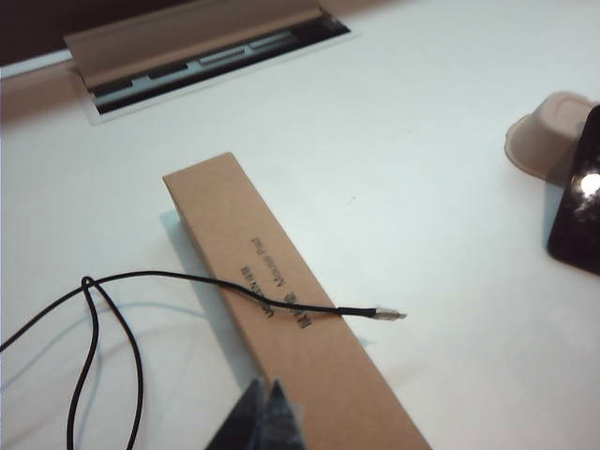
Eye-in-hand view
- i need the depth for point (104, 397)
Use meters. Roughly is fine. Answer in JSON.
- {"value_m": 0.33}
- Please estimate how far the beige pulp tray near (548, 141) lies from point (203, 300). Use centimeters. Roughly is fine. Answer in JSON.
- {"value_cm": 39}
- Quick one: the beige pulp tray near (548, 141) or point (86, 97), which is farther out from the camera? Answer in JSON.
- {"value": "point (86, 97)"}
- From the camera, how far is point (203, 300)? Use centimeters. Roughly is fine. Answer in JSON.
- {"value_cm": 38}
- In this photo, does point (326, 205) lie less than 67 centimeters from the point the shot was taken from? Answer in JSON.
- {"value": true}
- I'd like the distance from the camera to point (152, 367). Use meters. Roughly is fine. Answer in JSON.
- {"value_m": 0.35}
